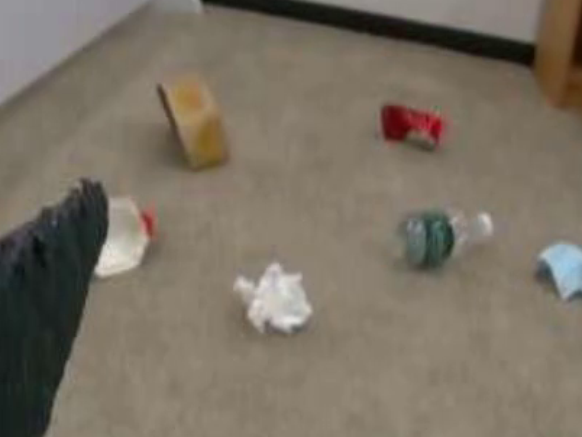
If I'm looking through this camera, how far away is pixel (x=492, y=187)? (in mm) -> 1267
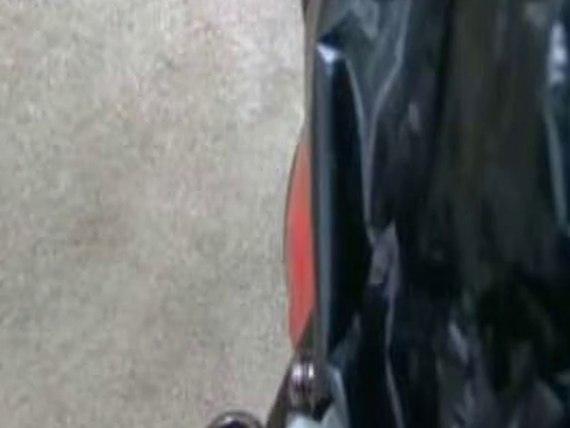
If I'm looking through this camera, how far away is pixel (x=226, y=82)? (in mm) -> 465
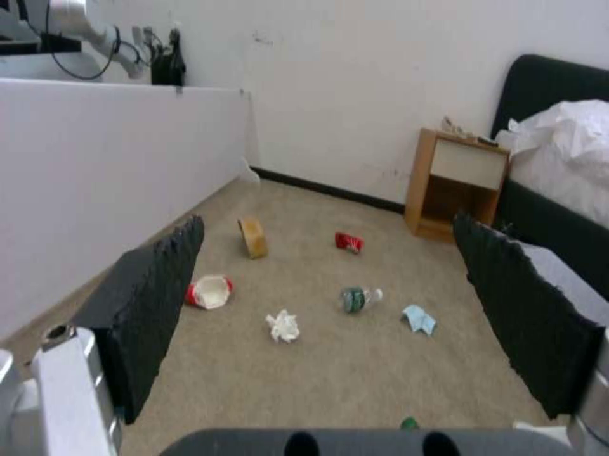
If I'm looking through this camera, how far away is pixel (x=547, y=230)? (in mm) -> 1305
